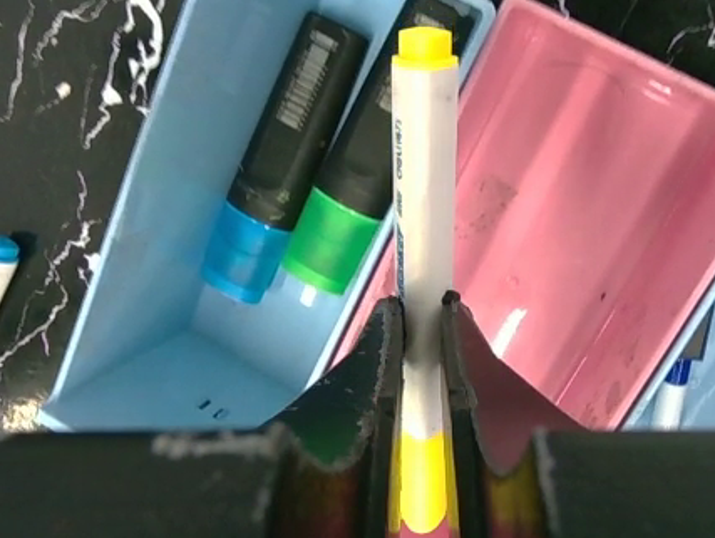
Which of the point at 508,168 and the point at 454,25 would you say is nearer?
the point at 454,25

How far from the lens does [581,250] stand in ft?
0.730

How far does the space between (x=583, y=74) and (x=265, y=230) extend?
12.2 centimetres

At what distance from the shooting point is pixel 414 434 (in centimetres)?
15.3

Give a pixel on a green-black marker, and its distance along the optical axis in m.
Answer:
(350, 181), 0.220 m

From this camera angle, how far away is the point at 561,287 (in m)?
0.228

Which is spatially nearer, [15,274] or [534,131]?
[534,131]

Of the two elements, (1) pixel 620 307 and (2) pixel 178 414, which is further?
(2) pixel 178 414

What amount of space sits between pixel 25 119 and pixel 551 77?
0.209 m

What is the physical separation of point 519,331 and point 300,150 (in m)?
0.102

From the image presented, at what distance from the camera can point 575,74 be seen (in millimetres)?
207

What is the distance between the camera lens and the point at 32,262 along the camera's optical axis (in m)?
0.295

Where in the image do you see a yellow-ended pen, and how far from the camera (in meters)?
(422, 181), 0.127 meters

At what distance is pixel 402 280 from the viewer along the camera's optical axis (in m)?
0.138

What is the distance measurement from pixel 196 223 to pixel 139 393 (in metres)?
0.061

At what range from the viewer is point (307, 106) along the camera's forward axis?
0.731ft

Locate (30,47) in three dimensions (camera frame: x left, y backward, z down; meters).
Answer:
(0.128, -0.267, -0.087)

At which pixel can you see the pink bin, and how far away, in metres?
[627, 143], 0.208 metres

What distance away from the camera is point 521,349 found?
239 millimetres

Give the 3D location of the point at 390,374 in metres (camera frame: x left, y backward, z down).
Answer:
(-0.006, -0.105, 0.017)

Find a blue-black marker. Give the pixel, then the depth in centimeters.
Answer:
(267, 181), 23.2 centimeters
